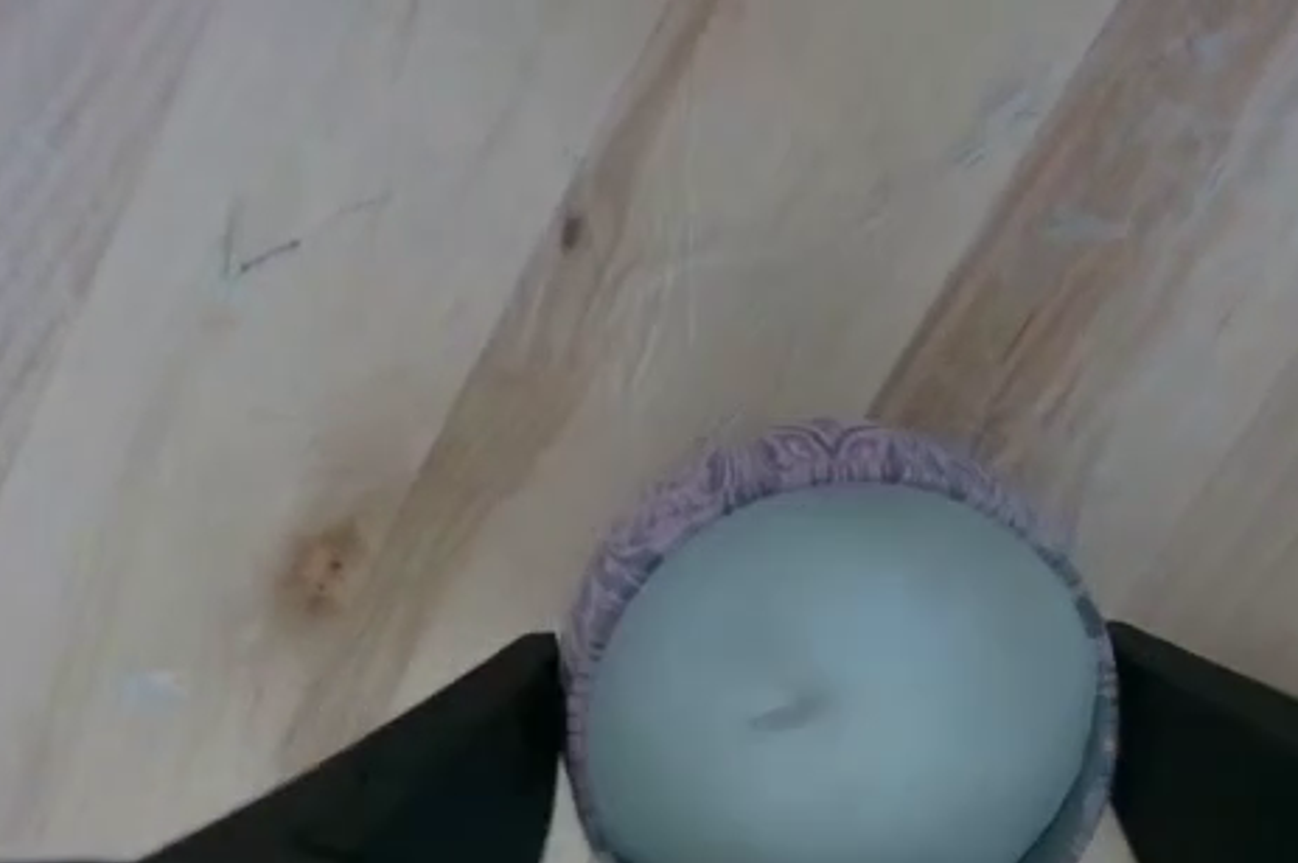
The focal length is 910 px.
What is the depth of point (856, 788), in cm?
9.2
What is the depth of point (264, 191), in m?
0.11
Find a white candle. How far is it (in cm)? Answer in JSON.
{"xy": [828, 704], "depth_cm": 9.1}
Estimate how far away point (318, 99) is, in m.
0.11
